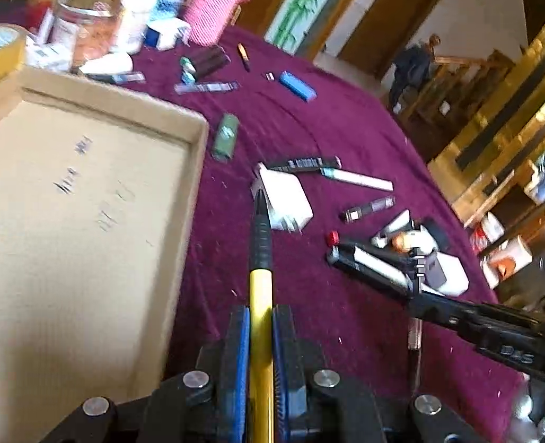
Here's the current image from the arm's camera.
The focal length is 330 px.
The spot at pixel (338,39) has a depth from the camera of 436.9 cm.
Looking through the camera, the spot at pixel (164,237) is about 22.9 cm away.
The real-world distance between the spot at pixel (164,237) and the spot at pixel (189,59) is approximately 33.9 cm.
